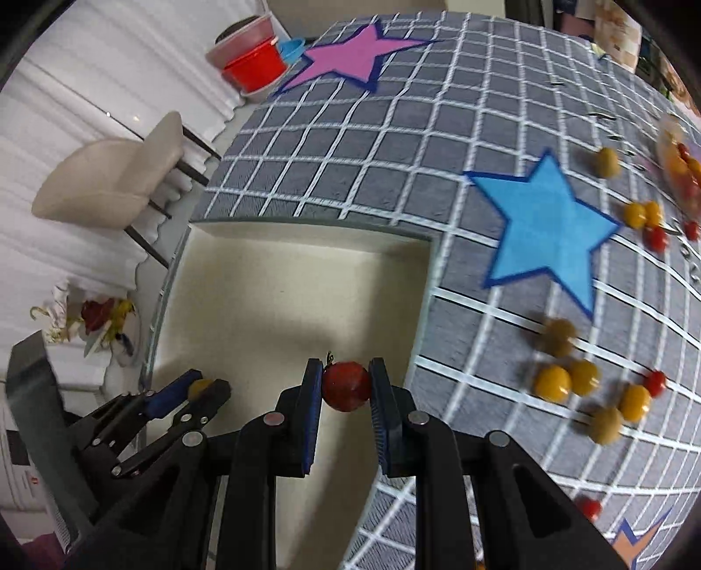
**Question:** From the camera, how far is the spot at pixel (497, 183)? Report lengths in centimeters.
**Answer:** About 15.8 cm.

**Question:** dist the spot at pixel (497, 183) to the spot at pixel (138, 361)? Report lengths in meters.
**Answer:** About 1.585 m.

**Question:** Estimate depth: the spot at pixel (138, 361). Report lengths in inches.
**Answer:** About 43.4 in.

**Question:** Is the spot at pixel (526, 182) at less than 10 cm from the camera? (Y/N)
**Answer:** N.

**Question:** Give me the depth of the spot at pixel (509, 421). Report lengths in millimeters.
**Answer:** About 126 mm.

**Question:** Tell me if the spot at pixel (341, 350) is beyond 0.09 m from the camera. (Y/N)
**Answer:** Y.

